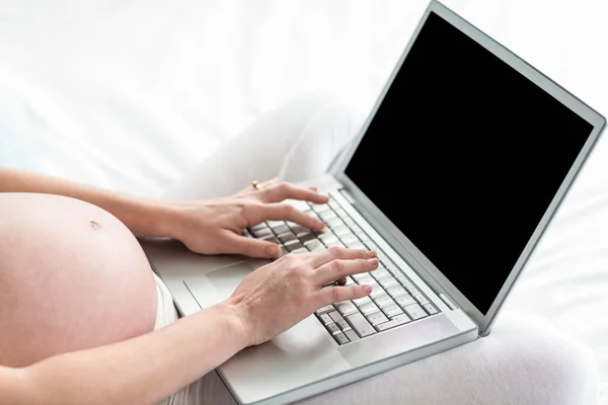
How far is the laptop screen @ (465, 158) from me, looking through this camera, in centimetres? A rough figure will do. It's roughly 129 centimetres from the lens.
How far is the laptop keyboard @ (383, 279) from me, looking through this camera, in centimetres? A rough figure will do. It's roughly 126 centimetres from the lens.
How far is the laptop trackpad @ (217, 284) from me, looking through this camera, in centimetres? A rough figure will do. It's roughly 127 centimetres from the lens.
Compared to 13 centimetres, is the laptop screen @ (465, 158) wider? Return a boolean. true
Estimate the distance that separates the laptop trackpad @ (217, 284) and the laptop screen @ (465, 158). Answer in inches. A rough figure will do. ~11 inches
